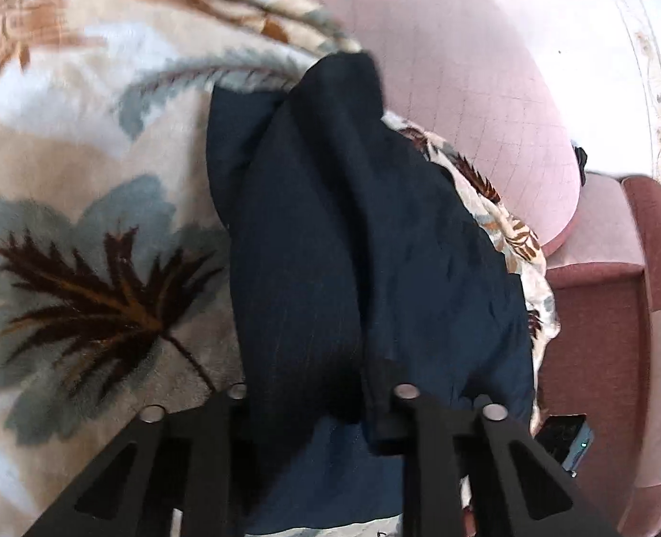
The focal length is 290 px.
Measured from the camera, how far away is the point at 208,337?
11.3 centimetres

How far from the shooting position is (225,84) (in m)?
0.136

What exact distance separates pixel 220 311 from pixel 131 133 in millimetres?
91

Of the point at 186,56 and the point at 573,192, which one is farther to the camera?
the point at 573,192

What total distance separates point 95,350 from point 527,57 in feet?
1.467

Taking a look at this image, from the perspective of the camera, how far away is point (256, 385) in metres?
0.090

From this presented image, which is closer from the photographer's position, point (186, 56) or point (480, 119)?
point (186, 56)

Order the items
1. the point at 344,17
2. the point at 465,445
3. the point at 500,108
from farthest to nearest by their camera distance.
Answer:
1. the point at 500,108
2. the point at 344,17
3. the point at 465,445

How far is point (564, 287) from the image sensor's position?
1.841ft

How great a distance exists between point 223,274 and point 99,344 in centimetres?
6.3

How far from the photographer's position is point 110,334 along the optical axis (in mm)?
88

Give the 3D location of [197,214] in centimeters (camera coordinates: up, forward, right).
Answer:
(2.4, 11.8, -5.8)

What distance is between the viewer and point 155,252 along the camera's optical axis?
0.105m

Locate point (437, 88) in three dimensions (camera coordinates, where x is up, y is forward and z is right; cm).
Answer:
(20.4, 27.3, 12.3)

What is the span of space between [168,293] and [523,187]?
45.6 cm

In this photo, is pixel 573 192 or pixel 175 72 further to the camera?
pixel 573 192

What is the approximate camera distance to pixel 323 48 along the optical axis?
19.7 centimetres

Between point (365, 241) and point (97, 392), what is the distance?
13.2 centimetres

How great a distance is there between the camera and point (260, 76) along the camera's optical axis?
0.154 meters

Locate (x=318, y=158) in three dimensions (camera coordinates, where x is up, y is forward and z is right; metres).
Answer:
(0.054, 0.136, -0.006)

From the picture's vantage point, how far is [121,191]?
0.096 meters

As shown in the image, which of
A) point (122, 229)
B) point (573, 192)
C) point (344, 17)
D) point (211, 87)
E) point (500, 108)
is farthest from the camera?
point (573, 192)

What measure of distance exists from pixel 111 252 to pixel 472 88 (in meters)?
0.363
